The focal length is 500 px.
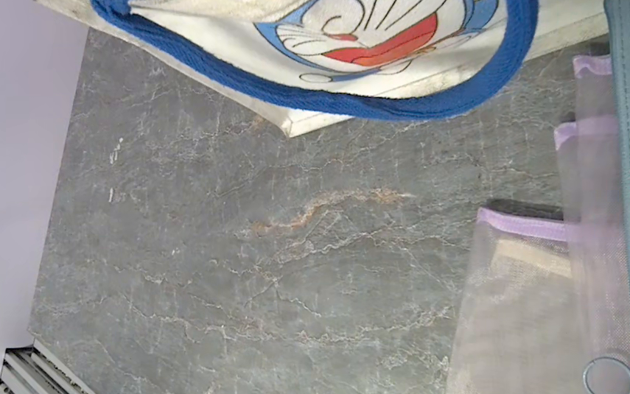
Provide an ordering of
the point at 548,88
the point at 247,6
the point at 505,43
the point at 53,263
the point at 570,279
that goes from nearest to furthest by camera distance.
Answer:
the point at 247,6 < the point at 505,43 < the point at 570,279 < the point at 548,88 < the point at 53,263

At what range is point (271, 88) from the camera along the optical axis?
29.1 cm

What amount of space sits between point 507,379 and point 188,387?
315 mm

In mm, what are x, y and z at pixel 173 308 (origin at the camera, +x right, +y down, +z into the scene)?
(-153, 113, 521)

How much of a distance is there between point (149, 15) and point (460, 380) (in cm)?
27.2

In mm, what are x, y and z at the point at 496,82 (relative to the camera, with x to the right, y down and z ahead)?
(90, -53, 256)

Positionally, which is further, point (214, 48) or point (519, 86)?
point (519, 86)

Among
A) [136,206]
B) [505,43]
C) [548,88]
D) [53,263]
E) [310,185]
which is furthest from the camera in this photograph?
[53,263]

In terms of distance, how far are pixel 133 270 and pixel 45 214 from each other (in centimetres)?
27.1

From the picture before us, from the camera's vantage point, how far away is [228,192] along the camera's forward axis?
49.4 cm

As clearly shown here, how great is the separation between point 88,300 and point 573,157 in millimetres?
573

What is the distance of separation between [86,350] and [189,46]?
0.497 meters

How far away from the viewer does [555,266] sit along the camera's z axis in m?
0.306

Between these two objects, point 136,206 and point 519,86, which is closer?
point 519,86

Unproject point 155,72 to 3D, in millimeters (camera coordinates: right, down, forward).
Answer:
(-196, -141, 606)

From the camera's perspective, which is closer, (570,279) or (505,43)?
(505,43)

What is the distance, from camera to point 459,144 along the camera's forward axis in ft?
1.171

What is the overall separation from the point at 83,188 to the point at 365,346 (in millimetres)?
483

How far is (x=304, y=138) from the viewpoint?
44.4cm

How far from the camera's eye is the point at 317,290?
40.9cm

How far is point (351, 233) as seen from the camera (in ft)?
1.309

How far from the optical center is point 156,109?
59.5 centimetres

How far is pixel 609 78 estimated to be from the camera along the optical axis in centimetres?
30.2
